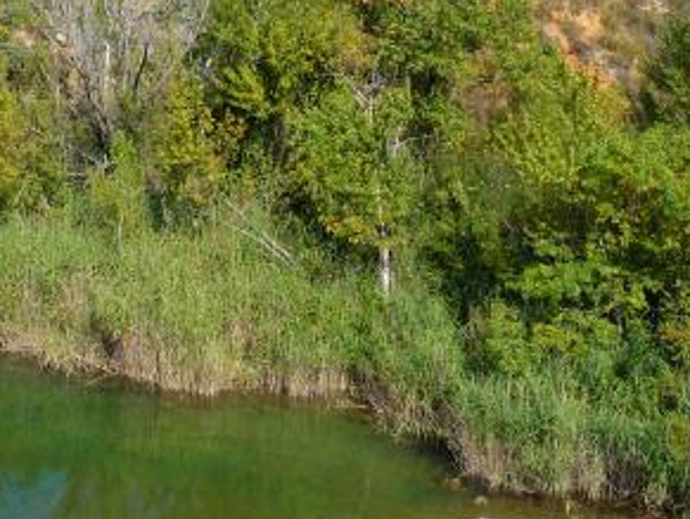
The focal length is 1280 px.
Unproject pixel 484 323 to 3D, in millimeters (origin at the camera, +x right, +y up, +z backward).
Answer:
(1993, -915, -18811)

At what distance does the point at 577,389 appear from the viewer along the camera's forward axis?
1716 cm

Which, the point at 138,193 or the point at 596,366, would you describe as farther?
the point at 138,193

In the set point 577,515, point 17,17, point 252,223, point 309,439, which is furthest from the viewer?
point 17,17

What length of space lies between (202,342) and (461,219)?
4.56m

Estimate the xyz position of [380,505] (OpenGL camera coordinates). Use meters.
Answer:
(0.42, -3.03, -15.99)

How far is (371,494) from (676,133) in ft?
20.8

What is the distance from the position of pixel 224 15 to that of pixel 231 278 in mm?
6028

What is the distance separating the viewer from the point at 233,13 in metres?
24.0

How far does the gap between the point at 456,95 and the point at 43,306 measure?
8.62 metres

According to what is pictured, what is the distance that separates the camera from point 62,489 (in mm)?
16299

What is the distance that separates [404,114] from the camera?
2126cm

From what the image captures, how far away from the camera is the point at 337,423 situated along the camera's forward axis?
18.9 metres

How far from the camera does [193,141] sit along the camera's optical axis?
75.7ft

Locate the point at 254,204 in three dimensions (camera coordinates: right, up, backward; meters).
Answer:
(-1.62, 0.98, -22.90)

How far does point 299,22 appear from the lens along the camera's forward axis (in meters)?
23.6

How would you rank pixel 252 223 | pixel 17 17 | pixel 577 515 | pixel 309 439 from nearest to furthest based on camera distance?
pixel 577 515
pixel 309 439
pixel 252 223
pixel 17 17

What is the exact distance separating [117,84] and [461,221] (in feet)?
29.4

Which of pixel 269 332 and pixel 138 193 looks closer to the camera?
pixel 269 332

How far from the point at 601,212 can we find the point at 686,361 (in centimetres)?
220

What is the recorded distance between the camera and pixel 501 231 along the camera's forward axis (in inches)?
796

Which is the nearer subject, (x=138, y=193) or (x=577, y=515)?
(x=577, y=515)

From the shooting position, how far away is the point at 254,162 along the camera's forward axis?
78.8 feet
